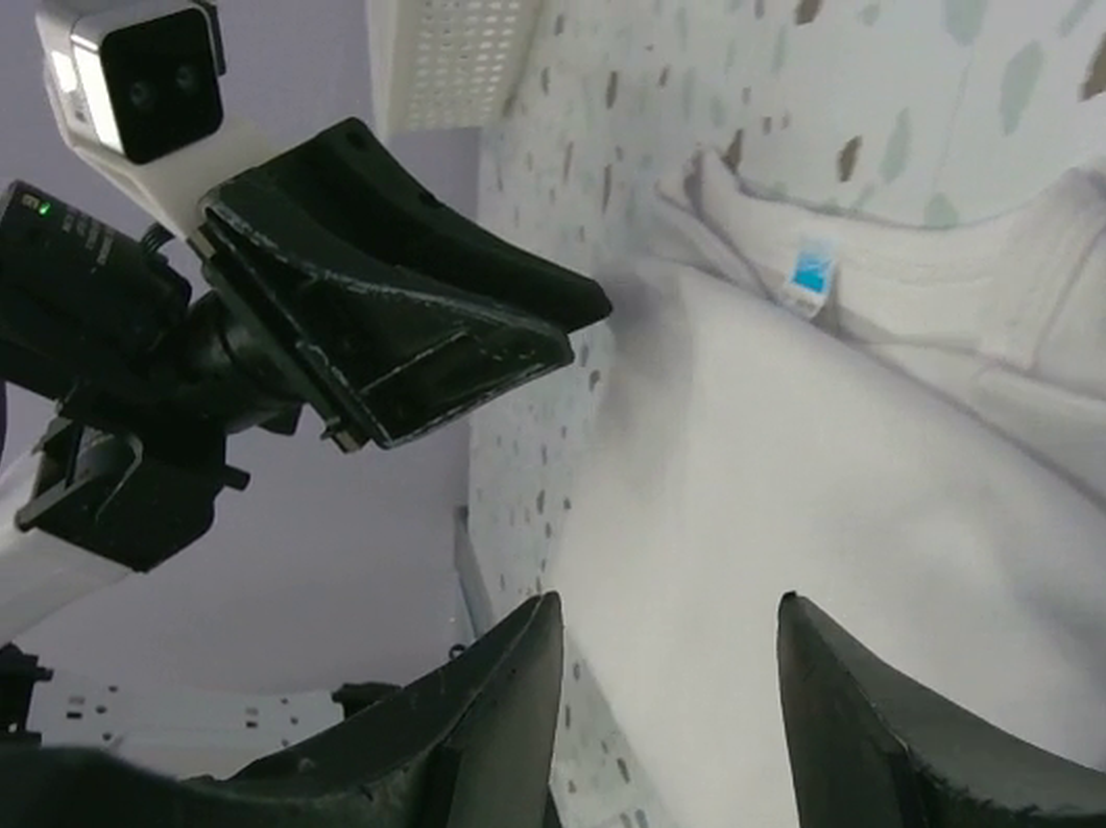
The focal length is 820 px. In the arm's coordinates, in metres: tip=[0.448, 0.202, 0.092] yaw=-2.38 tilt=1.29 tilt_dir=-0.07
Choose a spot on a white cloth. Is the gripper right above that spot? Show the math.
White cloth: pixel (1046, 526)
Spot straight below the gripper: (1003, 582)
Offset right in the image ≈ 0.011 m
Offset up in the image ≈ 0.013 m
Image right, in the arm's axes = (cos(yaw), sin(yaw)) = (cos(-2.38), sin(-2.38)) = (-0.724, -0.690)
Image up, in the arm's axes = (-sin(yaw), cos(yaw)) = (0.690, -0.724)
Move = offset right × image right + offset up × image up = 0.011 × (-0.724, -0.690) + 0.013 × (0.690, -0.724) = (0.001, -0.017) m
Target = tip + move = (0.448, 0.202) + (0.001, -0.017) = (0.449, 0.185) m
Length of the move = √(0.001² + (-0.017)²) = 0.017 m
Lined up (within 0.02 m)? 0.017 < 0.02, so yes
